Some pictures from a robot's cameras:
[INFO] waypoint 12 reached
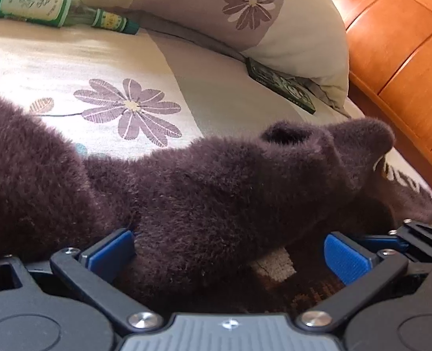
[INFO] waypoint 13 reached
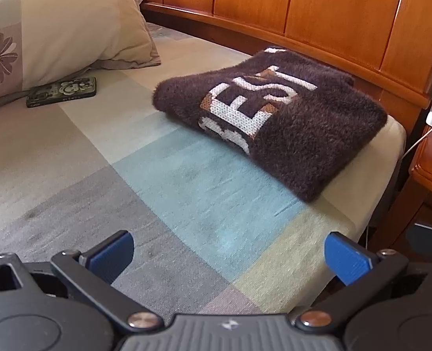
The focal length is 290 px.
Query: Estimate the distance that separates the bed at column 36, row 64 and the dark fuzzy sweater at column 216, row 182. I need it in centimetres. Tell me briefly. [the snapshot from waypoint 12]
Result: Looks like 21.5 cm.
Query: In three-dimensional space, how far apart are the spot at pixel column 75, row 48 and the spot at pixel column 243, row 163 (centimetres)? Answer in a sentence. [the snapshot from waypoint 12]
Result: My estimate is 24.7 cm.
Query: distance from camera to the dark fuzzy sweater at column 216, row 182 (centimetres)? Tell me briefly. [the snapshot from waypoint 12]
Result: Depth: 16.6 cm.
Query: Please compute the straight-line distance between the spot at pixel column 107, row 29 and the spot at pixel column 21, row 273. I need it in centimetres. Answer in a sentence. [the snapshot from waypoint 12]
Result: That's roughly 37.2 cm.
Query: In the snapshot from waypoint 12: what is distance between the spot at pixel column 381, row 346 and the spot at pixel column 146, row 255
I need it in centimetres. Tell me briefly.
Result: About 12.1 cm.
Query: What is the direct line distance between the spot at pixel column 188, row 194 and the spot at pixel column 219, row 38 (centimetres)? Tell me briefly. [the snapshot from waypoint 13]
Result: Best guess: 58.5 cm.
